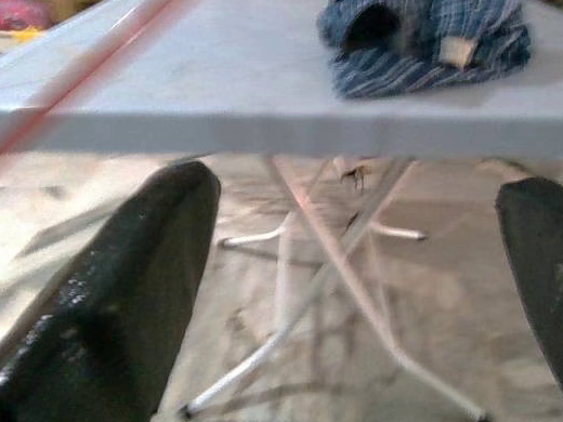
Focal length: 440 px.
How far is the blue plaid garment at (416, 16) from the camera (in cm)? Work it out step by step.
True size ≈ 17.7 cm
Endpoints: (320, 32), (519, 1)
Size in pixels = √((519 − 320)² + (32 − 1)²) = 201 px
Depth = focal length × true size / size in pixels = 440 × 17.7 / 201 = 38.7 cm
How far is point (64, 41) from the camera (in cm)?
45.6
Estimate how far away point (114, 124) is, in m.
0.33
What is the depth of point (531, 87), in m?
0.41
